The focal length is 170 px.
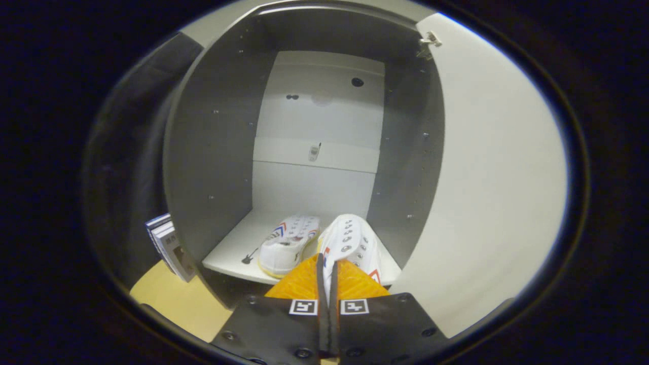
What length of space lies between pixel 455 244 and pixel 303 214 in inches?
15.26

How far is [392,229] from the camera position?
32.4 centimetres

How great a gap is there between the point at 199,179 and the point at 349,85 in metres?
0.45

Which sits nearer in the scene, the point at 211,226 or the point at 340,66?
the point at 211,226

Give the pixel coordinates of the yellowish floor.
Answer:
[177,299]

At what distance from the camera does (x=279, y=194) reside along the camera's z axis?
44.6 centimetres

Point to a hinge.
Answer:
[430,39]

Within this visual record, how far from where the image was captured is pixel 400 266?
25.9 cm

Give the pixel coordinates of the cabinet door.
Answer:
(497, 177)

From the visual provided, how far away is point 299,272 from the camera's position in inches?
4.35

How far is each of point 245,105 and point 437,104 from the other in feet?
1.24

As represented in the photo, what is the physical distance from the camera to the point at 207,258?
19.6 cm

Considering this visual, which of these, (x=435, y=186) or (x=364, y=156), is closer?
(x=435, y=186)

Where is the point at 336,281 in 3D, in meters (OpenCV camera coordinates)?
(0.006, 0.073, 0.099)

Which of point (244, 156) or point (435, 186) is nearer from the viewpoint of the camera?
point (435, 186)

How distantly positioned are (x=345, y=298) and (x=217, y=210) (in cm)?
28.0

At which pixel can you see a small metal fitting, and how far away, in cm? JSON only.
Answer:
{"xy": [314, 152], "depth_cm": 42.1}

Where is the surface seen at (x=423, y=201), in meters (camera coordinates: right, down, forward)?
(0.151, 0.022, 0.235)

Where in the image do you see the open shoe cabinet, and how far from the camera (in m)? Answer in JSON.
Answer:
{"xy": [213, 152], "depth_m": 0.222}

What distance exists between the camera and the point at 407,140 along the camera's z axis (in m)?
0.29

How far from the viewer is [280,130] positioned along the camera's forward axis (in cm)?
40.2

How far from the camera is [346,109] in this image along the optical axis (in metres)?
0.40
